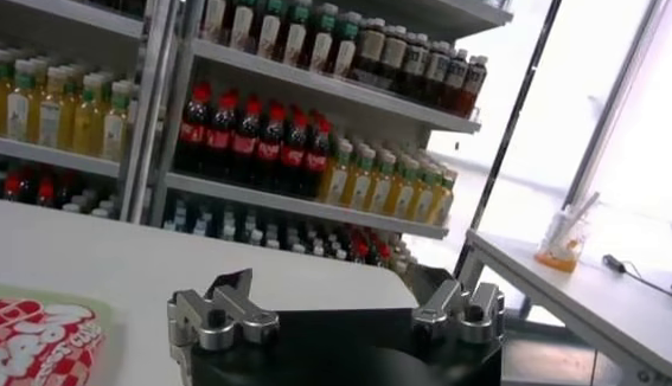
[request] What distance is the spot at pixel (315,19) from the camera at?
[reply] Roughly 1.094 meters
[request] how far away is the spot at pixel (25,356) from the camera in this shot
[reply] Roughly 0.268 meters
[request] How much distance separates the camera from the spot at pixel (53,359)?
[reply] Roughly 0.273 meters
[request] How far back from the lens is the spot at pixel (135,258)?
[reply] Roughly 0.459 meters
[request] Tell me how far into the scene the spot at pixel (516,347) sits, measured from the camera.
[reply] Roughly 2.197 meters
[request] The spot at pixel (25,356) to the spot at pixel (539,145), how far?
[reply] Roughly 2.222 meters
